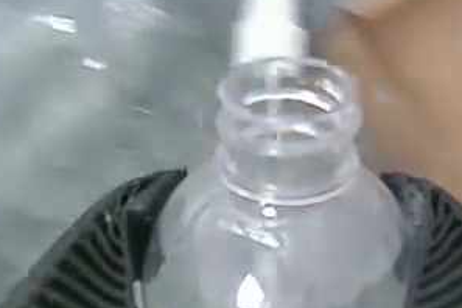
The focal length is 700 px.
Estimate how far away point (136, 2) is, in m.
0.253
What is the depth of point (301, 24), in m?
0.263
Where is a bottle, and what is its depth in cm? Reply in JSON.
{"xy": [276, 279], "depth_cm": 10.9}
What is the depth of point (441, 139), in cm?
26.6
